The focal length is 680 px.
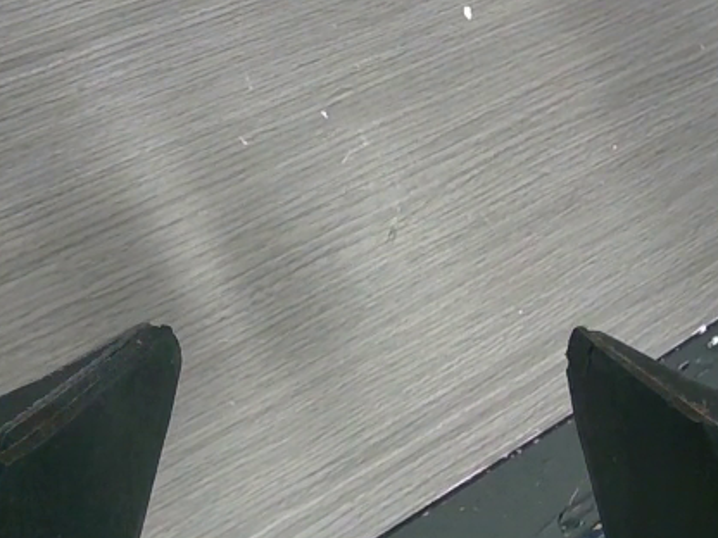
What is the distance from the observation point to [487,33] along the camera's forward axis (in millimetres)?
295

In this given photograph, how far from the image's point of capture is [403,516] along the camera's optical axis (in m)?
0.294

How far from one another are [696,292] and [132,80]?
0.932 ft

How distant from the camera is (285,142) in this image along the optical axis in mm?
269

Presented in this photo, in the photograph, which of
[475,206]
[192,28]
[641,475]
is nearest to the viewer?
[641,475]

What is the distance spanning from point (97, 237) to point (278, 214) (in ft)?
0.221

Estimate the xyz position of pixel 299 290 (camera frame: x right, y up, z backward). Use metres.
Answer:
(-0.024, -0.009, -0.274)

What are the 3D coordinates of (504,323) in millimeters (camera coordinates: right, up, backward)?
(66, -25, -305)

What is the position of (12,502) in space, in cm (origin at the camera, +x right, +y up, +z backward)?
(-4.3, -2.9, -8.6)

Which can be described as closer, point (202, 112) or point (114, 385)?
point (114, 385)

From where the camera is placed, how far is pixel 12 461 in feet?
0.279

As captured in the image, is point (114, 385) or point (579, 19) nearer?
point (114, 385)

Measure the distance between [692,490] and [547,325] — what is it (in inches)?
8.92

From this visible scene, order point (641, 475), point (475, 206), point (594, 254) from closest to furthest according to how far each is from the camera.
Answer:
point (641, 475)
point (475, 206)
point (594, 254)

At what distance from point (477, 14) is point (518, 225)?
0.311 ft

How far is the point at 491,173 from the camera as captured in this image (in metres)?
0.299

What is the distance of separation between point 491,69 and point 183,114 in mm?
134

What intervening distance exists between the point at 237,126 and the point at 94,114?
0.051 m

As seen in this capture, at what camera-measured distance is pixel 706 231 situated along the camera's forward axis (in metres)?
0.341

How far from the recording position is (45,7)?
24.0 cm

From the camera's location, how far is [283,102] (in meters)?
0.268

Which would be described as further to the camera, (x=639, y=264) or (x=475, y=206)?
(x=639, y=264)

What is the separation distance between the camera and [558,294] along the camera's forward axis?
314mm
